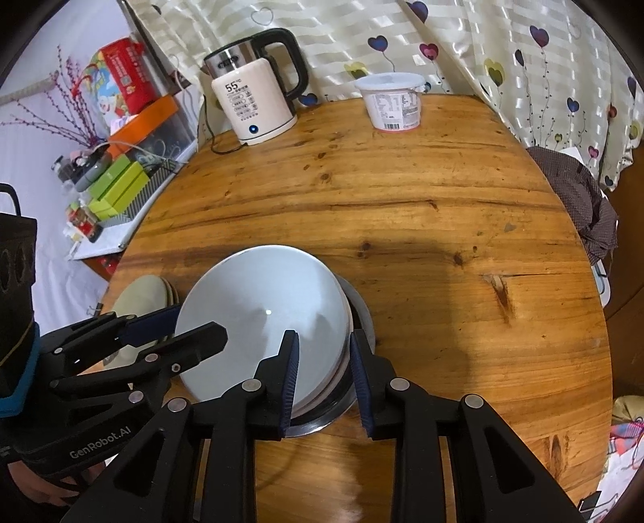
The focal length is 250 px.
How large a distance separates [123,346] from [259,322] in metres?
0.102

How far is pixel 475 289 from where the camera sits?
0.595 feet

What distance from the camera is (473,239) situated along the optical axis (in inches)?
8.14

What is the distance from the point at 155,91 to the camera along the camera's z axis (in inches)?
20.32

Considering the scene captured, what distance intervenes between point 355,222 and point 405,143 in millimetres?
182

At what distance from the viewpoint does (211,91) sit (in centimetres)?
48.4

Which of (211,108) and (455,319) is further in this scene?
(211,108)

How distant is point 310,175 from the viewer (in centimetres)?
33.6

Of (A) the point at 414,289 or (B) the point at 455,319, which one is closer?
(B) the point at 455,319

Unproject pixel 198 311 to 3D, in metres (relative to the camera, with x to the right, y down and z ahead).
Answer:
(-0.085, 0.027, 0.156)

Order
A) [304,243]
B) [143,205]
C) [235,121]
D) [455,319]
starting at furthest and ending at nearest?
[143,205]
[235,121]
[304,243]
[455,319]

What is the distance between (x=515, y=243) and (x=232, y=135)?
68.1 cm

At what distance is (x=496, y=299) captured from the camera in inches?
6.70

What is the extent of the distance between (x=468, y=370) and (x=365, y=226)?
0.562ft

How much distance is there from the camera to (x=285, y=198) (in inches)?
12.59

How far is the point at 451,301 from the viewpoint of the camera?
7.23 inches

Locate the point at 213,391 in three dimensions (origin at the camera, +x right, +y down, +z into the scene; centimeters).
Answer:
(-6.5, 7.2, 12.7)

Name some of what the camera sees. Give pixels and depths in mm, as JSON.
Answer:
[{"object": "white bowl", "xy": [258, 314], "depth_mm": 172}]
